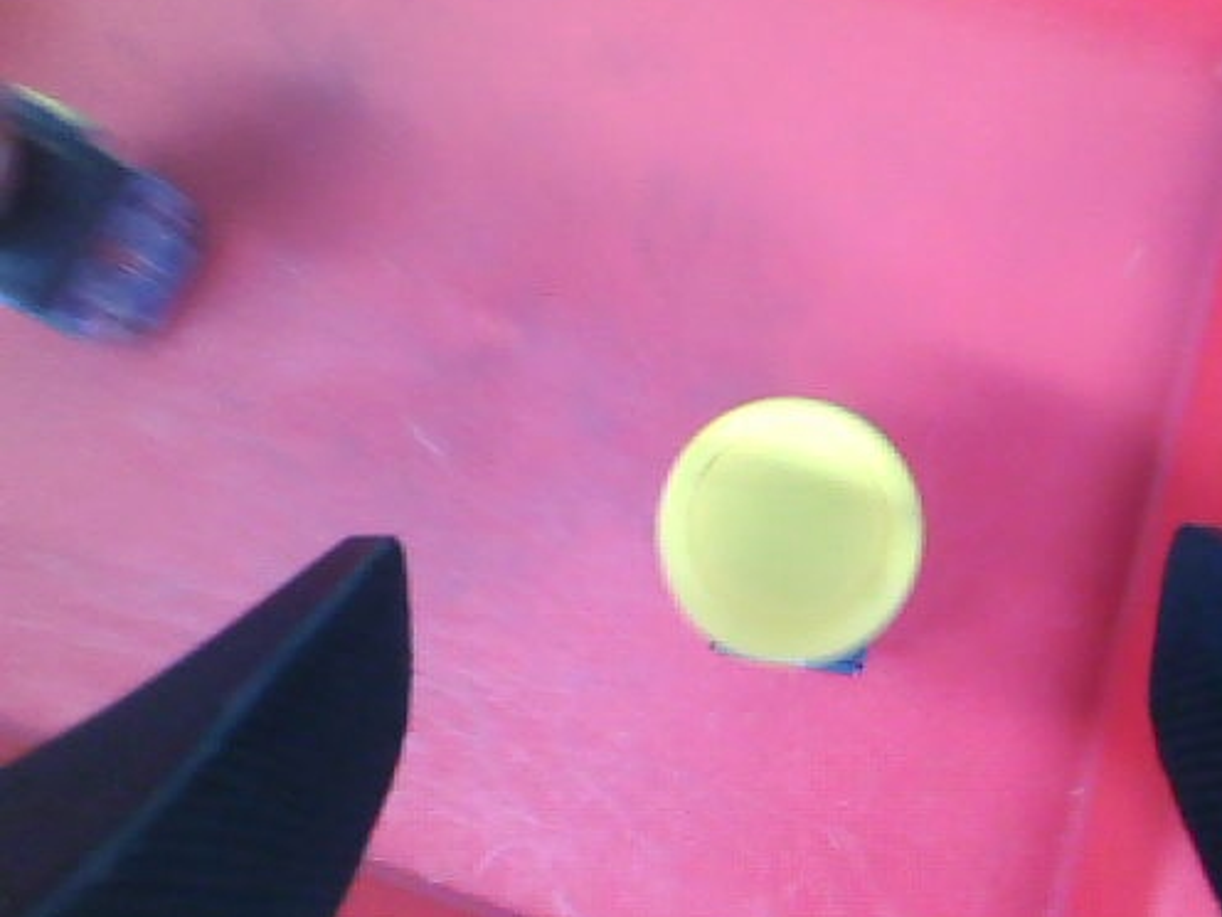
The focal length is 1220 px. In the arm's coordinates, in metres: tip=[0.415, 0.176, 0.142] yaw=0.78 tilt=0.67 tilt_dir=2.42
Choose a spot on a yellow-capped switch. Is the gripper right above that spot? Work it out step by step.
Yellow-capped switch: at (789, 528)
Going straight down, the gripper lands at: (804, 646)
Offset right in the picture ≈ -0.002 m
Offset up in the picture ≈ 0.018 m
Picture right, in the arm's axes = (cos(yaw), sin(yaw)) = (cos(0.78), sin(0.78)) = (0.711, 0.703)
Picture up, in the arm's axes = (-sin(yaw), cos(yaw)) = (-0.703, 0.711)
Move = offset right * picture right + offset up * picture up = -0.002 * (0.711, 0.703) + 0.018 * (-0.703, 0.711) = (-0.014, 0.011) m
Target = tip + move = (0.415, 0.176) + (-0.014, 0.011) = (0.401, 0.187) m
Distance to move = sqrt((-0.014)^2 + 0.011^2) = 0.018 m
Lined up (within 0.02 m)? 0.018 < 0.02, so yes
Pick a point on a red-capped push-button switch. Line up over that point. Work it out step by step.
Red-capped push-button switch: at (84, 232)
Going straight down, the gripper lands at: (804, 646)
Offset right in the picture ≈ -0.140 m
Offset up in the picture ≈ 0.078 m
Picture right, in the arm's axes = (cos(yaw), sin(yaw)) = (cos(0.78), sin(0.78)) = (0.711, 0.703)
Picture up, in the arm's axes = (-sin(yaw), cos(yaw)) = (-0.703, 0.711)
Move = offset right * picture right + offset up * picture up = -0.140 * (0.711, 0.703) + 0.078 * (-0.703, 0.711) = (-0.154, -0.043) m
Target = tip + move = (0.415, 0.176) + (-0.154, -0.043) = (0.261, 0.133) m
Distance to move = sqrt((-0.154)^2 + (-0.043)^2) = 0.160 m
Lined up already (within 0.02 m)? 0.160 >= 0.02, so no
